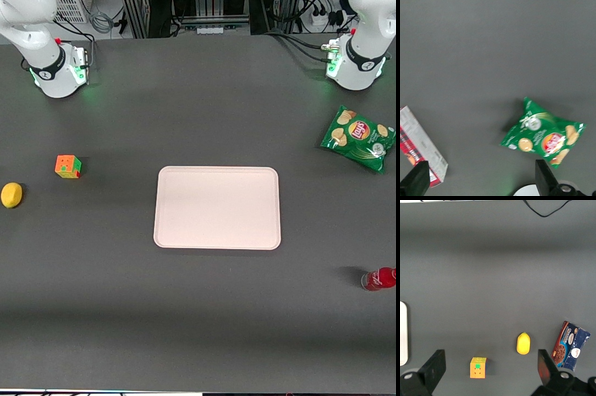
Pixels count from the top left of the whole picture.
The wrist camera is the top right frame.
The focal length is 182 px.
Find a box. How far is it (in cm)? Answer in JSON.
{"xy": [413, 146], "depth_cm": 50.3}
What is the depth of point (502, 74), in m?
0.522
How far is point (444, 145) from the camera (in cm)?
59.2
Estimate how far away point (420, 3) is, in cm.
46.1
